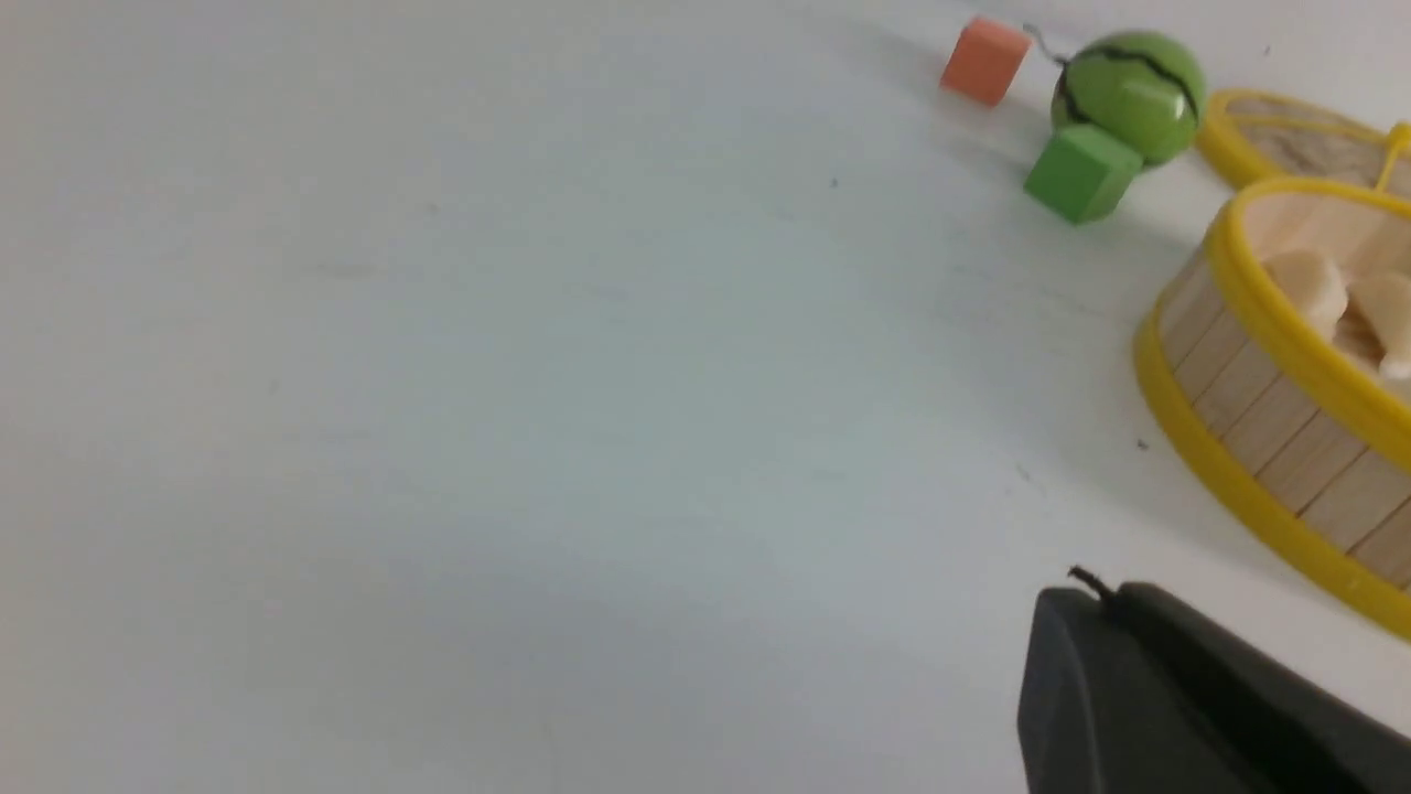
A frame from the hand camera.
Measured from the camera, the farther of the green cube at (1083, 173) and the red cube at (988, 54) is the red cube.
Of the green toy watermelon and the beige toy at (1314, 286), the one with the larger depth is the green toy watermelon.
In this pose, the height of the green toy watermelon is 3 inches.
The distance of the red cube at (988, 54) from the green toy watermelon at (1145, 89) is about 4 inches.
